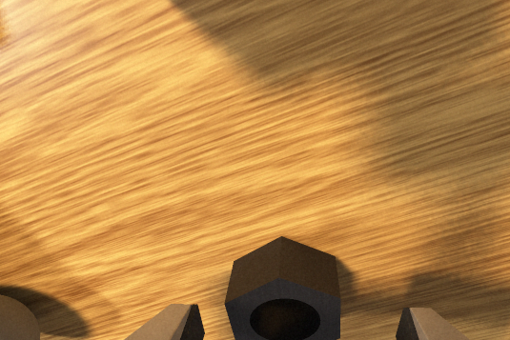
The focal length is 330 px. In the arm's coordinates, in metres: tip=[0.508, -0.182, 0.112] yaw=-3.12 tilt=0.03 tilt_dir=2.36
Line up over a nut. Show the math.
Nut: at (284, 279)
Going straight down, the gripper lands at: (299, 262)
Gap right in the image ≈ -0.005 m
Gap up in the image ≈ 0.012 m (as if seen from straight overhead; perspective puts the point's pixel below the landing spot)
Image right, in the arm's axes = (cos(yaw), sin(yaw)) = (cos(-3.12), sin(-3.12)) = (-1.000, -0.022)
Image up, in the arm's axes = (-sin(yaw), cos(yaw)) = (0.022, -1.000)
Move = gap right × image right + gap up × image up = -0.005 × (-1.000, -0.022) + 0.012 × (0.022, -1.000) = (0.005, -0.012) m
Target = tip + move = (0.508, -0.182) + (0.005, -0.012) = (0.513, -0.194) m
Distance to move = √(0.005² + (-0.012)²) = 0.013 m
Lined up to begin with (within 0.02 m)? 0.013 < 0.02, so yes
